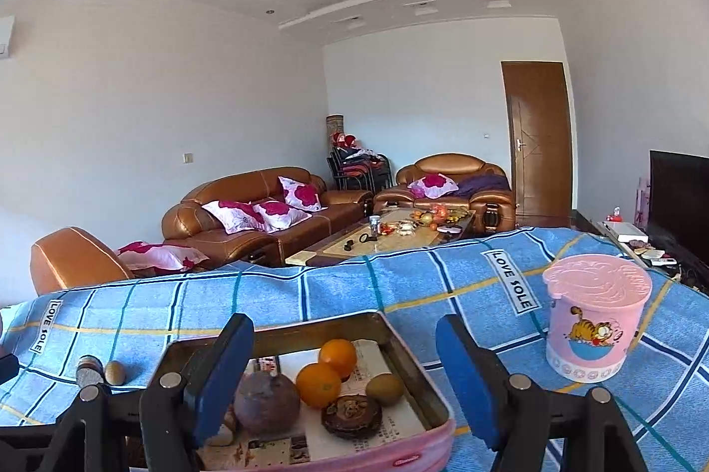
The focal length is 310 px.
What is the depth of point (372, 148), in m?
4.277
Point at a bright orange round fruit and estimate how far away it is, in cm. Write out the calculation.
Location: (338, 354)
Edge pixels: (324, 344), (355, 367)
Size in pixels = √((355 - 324)² + (367 - 344)²) = 39 px
True size ≈ 3.2 cm
Distance = focal length × true size / size in pixels = 310 × 3.2 / 39 = 25.4 cm
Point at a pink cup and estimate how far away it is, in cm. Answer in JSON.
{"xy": [598, 293], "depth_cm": 17.0}
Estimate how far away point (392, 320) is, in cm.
29.9
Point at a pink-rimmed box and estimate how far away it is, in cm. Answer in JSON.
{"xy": [402, 461], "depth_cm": 13.0}
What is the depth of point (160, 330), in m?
0.292
